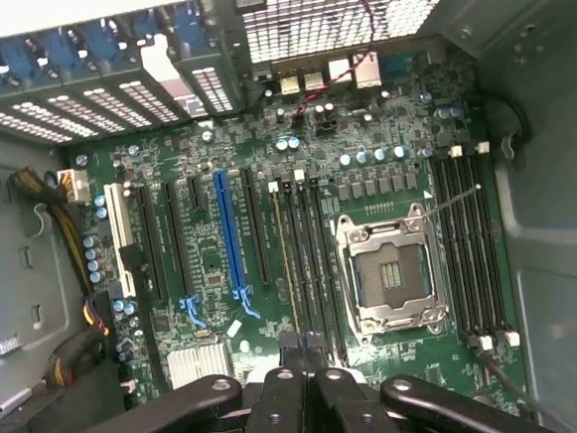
(1) I want to know how far pixel x=412, y=192 is from the camera.
Solution: about 12 inches
(2) distance camera pixel x=328, y=134
Solution: about 12 inches
(3) quick q: pixel x=350, y=151 farther from cam than pixel x=76, y=82?
Solution: yes
(4) Tell me the distance between the camera and pixel x=295, y=155.
Solution: about 12 inches
(5) Compared with pixel x=186, y=6, is pixel x=82, y=173 farther from the camera?
Solution: yes
(6) What is the direct line distance between pixel x=186, y=6 and pixel x=350, y=151?
Solution: about 6 inches
